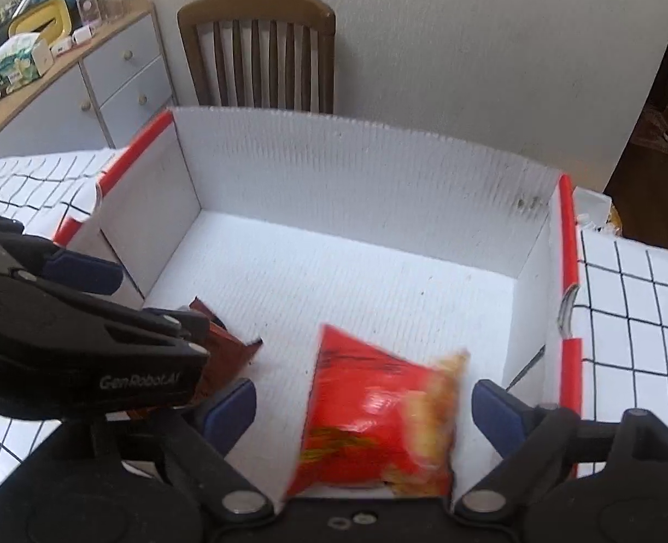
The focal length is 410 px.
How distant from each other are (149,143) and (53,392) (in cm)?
22.9

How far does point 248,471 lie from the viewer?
0.713 ft

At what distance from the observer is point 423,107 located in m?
0.965

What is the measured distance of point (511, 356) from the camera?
241 millimetres

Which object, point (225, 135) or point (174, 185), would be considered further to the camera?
point (174, 185)

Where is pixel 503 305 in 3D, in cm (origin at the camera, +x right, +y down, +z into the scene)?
(12.4, 2.4, 27.9)

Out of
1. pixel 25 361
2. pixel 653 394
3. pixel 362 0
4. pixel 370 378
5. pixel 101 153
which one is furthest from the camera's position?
pixel 362 0

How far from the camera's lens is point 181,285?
0.303 m

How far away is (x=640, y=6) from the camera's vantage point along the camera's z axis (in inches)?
22.25

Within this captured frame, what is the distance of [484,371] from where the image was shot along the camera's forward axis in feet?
0.823

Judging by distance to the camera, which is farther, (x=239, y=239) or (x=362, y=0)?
(x=362, y=0)

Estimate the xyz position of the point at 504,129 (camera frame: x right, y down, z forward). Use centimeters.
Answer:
(43.9, -37.7, 95.3)

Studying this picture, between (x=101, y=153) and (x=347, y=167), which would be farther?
(x=101, y=153)

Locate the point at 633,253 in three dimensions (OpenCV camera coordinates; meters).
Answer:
(0.277, -0.020, 0.305)

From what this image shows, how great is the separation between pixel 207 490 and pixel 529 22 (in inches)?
39.03

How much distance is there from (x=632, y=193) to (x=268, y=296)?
1881 millimetres

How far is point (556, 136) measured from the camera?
0.921 m

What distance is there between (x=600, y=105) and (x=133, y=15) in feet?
3.949

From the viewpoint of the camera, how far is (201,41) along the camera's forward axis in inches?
35.66

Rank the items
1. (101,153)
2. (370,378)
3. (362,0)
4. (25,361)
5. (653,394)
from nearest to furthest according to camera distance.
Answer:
(25,361), (370,378), (653,394), (101,153), (362,0)

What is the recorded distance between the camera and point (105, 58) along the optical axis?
0.739 m

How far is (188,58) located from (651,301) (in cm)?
111.2

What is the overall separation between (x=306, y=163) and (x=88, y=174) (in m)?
0.286
